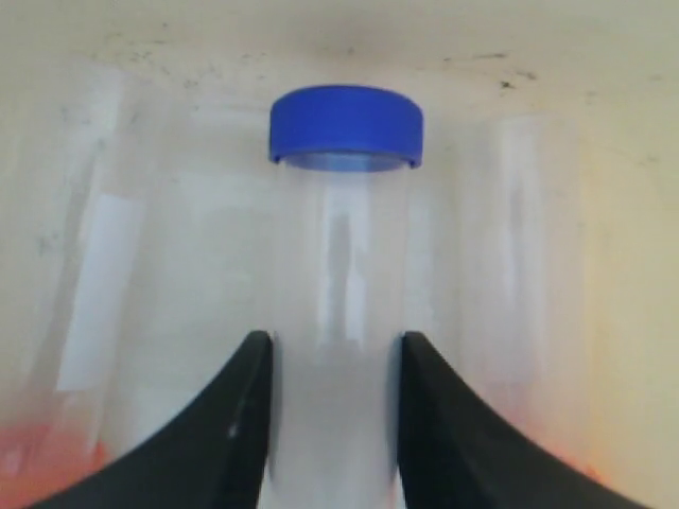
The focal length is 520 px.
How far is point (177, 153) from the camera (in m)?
0.151
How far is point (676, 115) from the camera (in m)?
0.163
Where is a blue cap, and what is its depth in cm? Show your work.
Pixel: (347, 119)
Endpoints: (346, 151), (348, 84)
Apparent span = √((348 - 346)² + (151 - 84)²) = 67 px
Physical span ≈ 1.1 cm
Distance from the camera = focal length × physical span / apparent span = 520 × 1.1 / 67 = 8.5 cm
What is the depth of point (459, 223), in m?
0.158
